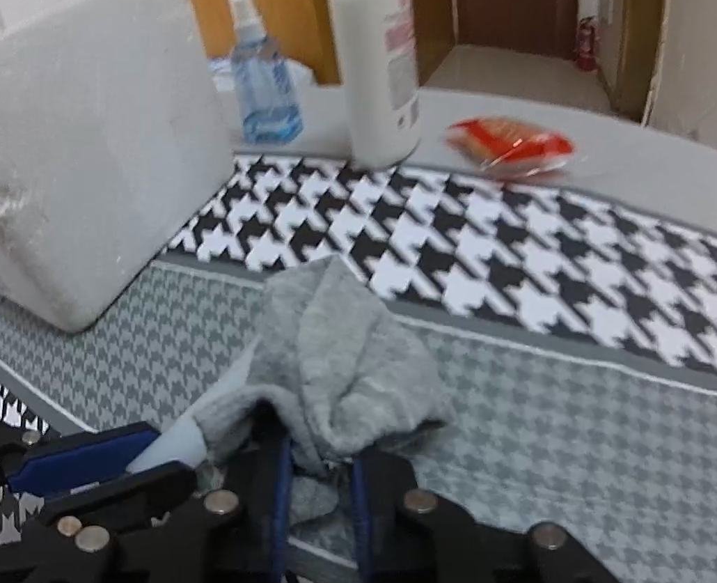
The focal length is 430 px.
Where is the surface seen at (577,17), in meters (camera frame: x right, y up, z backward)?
(1.820, 2.205, -2.589)

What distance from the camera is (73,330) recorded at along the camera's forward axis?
197 millimetres

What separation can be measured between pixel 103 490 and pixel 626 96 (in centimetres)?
287.4

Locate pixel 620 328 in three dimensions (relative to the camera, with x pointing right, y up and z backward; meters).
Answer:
(0.123, -0.016, -0.172)

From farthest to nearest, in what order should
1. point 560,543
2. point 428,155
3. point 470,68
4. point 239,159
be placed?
point 470,68
point 239,159
point 428,155
point 560,543

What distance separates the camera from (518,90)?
2.35m

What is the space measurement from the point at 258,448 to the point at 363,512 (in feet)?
0.10

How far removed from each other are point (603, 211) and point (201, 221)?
0.26m

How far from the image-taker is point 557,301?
0.19m

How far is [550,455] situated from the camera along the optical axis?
0.14m

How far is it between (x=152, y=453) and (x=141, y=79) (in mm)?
193

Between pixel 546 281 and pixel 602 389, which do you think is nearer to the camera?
pixel 602 389

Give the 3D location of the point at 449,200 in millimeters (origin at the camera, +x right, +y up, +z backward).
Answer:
(55, 54, -249)

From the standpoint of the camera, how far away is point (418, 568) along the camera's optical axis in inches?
2.57

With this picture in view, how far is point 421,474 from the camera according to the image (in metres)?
0.14

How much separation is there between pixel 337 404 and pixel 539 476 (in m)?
0.08

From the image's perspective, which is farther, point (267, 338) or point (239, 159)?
point (239, 159)

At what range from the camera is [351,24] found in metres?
0.21

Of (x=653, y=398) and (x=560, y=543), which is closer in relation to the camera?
(x=560, y=543)

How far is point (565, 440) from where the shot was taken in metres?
0.14

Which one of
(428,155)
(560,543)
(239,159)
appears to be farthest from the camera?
(239,159)

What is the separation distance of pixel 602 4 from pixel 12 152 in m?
3.58

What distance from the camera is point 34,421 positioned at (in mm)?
162
